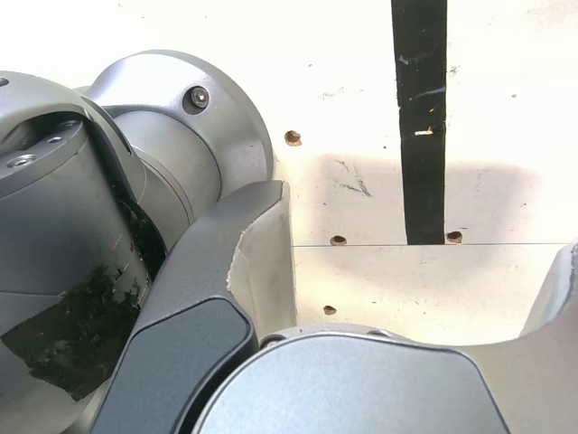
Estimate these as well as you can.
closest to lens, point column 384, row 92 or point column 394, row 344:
point column 394, row 344
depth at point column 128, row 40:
16.9cm
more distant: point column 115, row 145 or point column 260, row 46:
point column 260, row 46
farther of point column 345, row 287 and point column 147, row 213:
point column 345, row 287
